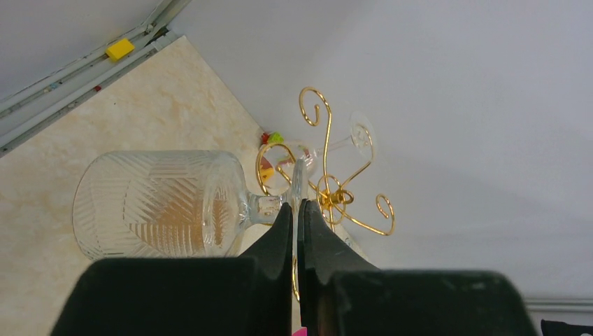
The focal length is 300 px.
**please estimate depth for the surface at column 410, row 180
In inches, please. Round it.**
30 in.

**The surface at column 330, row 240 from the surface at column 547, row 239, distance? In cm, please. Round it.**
91 cm.

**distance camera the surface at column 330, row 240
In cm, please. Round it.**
9 cm.

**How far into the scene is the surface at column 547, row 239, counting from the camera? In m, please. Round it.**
0.75 m.

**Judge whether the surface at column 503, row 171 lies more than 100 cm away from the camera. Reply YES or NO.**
NO.

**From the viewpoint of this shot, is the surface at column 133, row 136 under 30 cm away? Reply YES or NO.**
NO.

